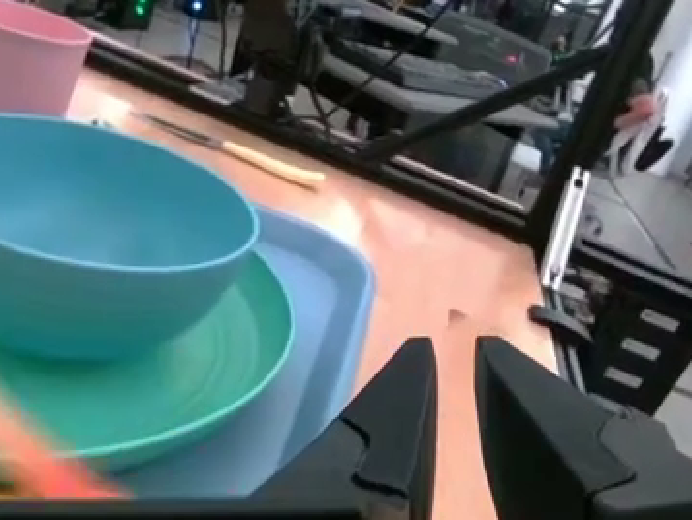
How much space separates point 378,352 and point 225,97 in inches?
18.21

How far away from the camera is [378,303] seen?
46.7 cm

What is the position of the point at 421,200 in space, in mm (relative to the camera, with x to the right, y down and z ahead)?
(89, -69, 732)

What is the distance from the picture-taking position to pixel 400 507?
0.177 feet

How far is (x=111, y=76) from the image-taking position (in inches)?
30.00

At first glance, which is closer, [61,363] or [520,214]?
[61,363]

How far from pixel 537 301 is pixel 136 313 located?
41.9 cm

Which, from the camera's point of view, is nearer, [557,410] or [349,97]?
[557,410]

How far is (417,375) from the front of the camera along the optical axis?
88 millimetres

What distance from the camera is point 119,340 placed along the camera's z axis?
260 millimetres

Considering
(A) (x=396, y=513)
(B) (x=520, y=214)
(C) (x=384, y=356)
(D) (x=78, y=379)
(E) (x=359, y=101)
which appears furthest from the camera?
(E) (x=359, y=101)

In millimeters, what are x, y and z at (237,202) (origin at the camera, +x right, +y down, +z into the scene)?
(-55, -29, 326)

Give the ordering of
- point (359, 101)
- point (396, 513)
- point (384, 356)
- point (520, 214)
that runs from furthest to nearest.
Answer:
1. point (359, 101)
2. point (520, 214)
3. point (384, 356)
4. point (396, 513)

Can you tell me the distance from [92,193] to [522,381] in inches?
12.10

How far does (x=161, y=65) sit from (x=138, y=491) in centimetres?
68.4

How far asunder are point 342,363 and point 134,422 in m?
0.115

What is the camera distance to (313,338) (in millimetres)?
387

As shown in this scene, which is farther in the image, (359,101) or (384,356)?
(359,101)

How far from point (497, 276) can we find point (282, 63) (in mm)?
350

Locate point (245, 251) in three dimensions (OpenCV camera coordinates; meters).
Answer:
(-0.043, -0.004, 0.274)

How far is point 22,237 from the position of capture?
31.9 centimetres

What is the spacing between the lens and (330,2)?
1153mm

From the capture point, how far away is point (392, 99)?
94.1 cm
